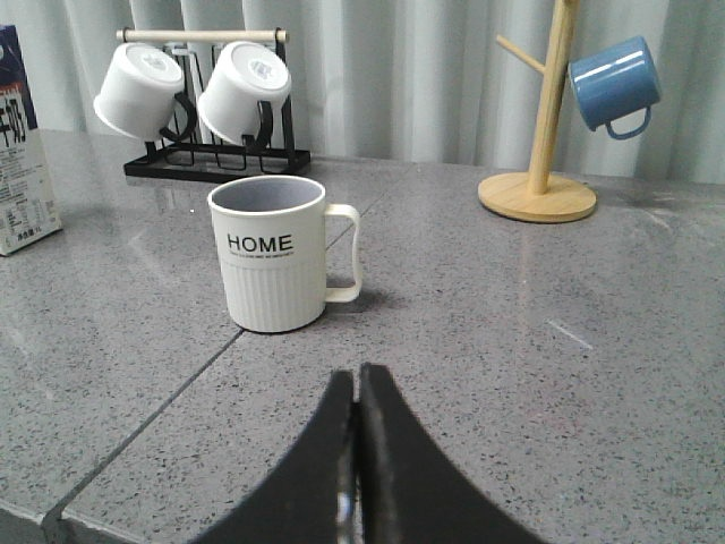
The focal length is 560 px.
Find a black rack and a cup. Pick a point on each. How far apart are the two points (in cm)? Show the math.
Black rack: at (218, 161), depth ≈ 79.0 cm
Cup: at (267, 218), depth ≈ 36.4 cm
Offset across the image ≈ 17.8 cm
Depth offset = 79.0 − 36.4 = 42.6 cm
Total distance = √(offset across the image² + depth offset²) = √(17.8² + 42.6²) = 46.2 cm
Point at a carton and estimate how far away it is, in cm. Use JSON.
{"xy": [28, 214], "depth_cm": 54.9}
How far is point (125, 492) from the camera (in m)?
0.284
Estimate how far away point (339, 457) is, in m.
0.079
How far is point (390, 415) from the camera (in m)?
0.091
